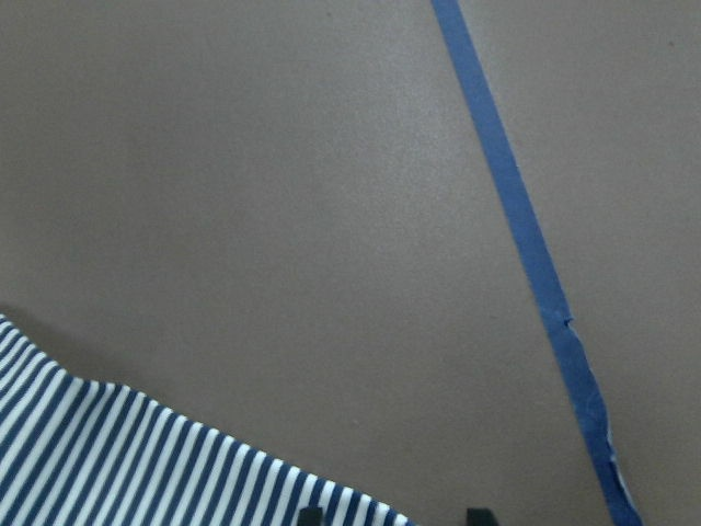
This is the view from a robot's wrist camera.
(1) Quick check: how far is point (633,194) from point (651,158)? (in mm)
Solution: 16 millimetres
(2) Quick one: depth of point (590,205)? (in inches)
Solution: 7.2 inches
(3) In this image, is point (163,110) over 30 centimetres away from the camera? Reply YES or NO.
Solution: NO
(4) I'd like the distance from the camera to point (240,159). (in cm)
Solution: 20.2 centimetres
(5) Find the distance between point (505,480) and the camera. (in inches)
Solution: 6.4 inches
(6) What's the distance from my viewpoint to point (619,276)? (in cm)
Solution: 17.6 centimetres
